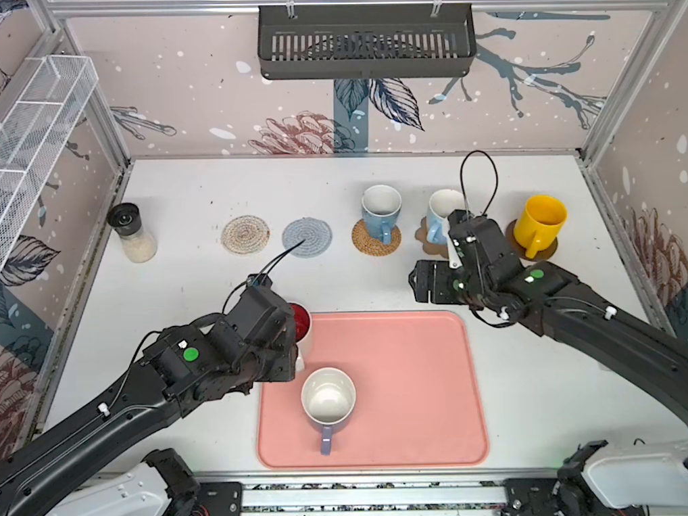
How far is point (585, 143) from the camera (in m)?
1.244
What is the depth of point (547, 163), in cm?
122.2
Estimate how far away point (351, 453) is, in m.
0.798
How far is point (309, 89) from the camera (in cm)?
113.8
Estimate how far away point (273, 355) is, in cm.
67.2
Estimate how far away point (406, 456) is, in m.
0.792
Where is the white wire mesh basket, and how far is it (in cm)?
(61, 84), 93.9 cm
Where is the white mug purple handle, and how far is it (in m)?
(328, 397), 0.846 m
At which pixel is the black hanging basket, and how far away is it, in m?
(363, 43), 1.073 m
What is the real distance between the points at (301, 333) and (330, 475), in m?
0.224
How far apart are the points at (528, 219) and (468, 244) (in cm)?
38.6
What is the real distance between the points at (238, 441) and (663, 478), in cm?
59.3
